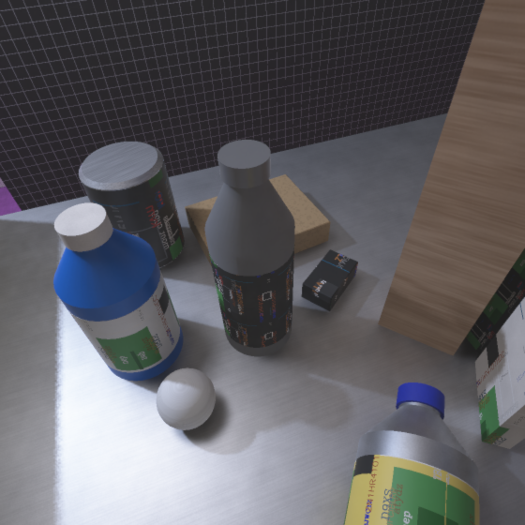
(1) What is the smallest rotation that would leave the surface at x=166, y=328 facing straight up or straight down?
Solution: 90 deg
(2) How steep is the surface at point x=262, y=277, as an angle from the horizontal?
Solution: 90 deg
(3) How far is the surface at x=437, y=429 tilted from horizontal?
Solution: 39 deg
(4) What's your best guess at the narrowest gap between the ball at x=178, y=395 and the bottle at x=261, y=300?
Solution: 0.039 metres
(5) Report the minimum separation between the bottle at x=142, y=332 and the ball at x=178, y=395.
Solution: 0.021 metres
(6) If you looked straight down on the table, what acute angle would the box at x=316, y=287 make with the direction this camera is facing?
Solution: 38 deg
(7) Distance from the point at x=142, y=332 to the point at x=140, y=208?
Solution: 0.118 metres
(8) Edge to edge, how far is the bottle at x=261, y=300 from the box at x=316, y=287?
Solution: 0.022 metres
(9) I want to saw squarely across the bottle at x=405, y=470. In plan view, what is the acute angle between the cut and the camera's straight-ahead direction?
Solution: 70 deg
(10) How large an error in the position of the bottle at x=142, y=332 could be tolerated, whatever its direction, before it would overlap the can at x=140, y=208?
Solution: 0.050 metres
